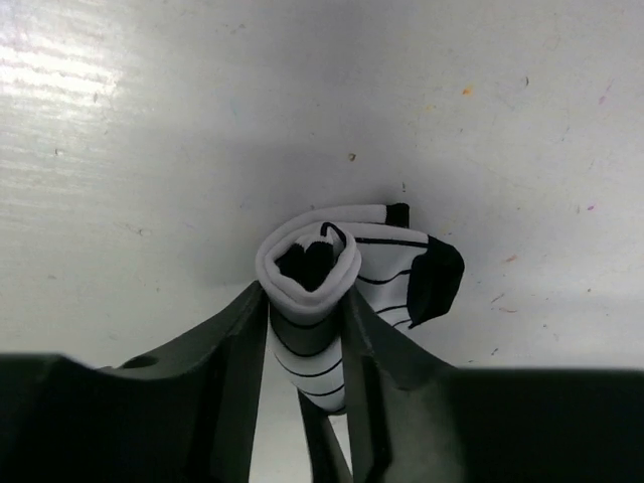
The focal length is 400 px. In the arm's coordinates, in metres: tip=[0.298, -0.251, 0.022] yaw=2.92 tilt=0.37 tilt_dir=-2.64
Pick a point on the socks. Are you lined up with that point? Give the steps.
Socks: pixel (307, 292)
Spot straight below the gripper: (304, 290)
Offset right in the image ≈ -0.004 m
Offset up in the image ≈ 0.016 m
Image right, in the arm's axes = (cos(yaw), sin(yaw)) = (cos(2.92), sin(2.92)) = (-0.976, 0.220)
Image up, in the arm's axes = (-sin(yaw), cos(yaw)) = (-0.220, -0.976)
Move = offset right × image right + offset up × image up = -0.004 × (-0.976, 0.220) + 0.016 × (-0.220, -0.976) = (0.000, -0.016) m
Goal = tip + move = (0.298, -0.251) + (0.000, -0.016) = (0.298, -0.267) m
Length of the move = √(0.000² + (-0.016)²) = 0.016 m
Lined up (within 0.02 m)? 0.016 < 0.02, so yes
